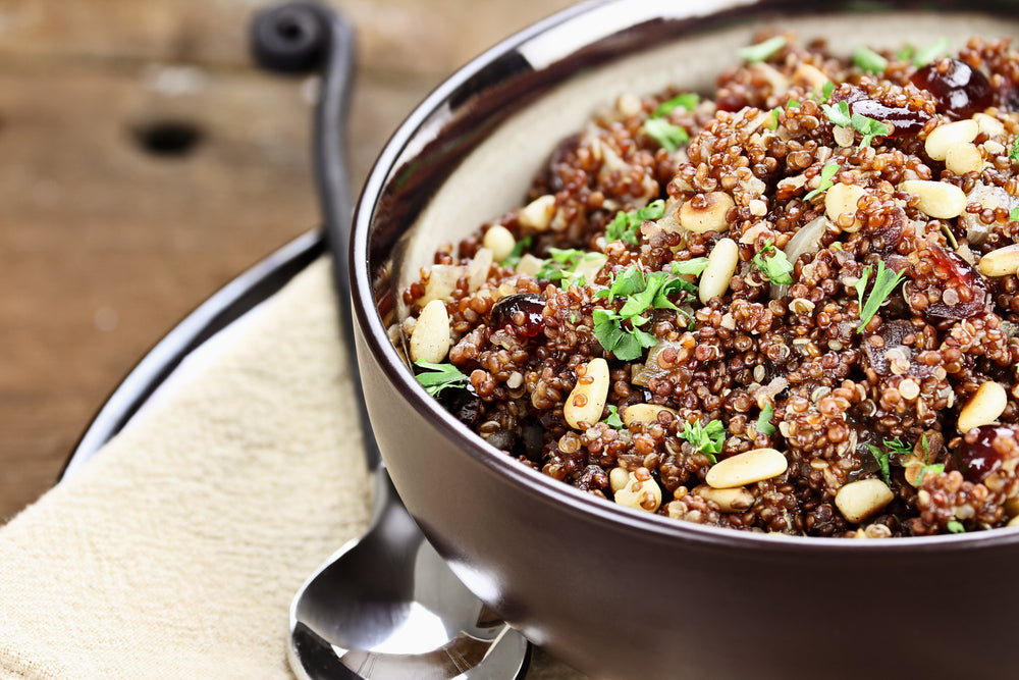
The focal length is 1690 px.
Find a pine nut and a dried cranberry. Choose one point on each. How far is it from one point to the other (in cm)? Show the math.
Pine nut: at (747, 468), depth: about 26.8 cm
Dried cranberry: at (892, 115), depth: about 29.4 cm
Gap across the image: about 6.6 cm
Depth gap = 29.4 - 26.8 = 2.6 cm
Straight-line distance = sqrt(gap across the image^2 + depth gap^2) = sqrt(6.6^2 + 2.6^2) = 7.1 cm
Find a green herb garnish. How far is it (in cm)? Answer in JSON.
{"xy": [856, 122], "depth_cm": 29.2}
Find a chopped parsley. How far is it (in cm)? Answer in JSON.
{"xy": [634, 310], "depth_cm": 28.6}
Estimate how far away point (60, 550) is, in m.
0.333
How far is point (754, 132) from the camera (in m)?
0.305
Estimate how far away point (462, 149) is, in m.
0.340
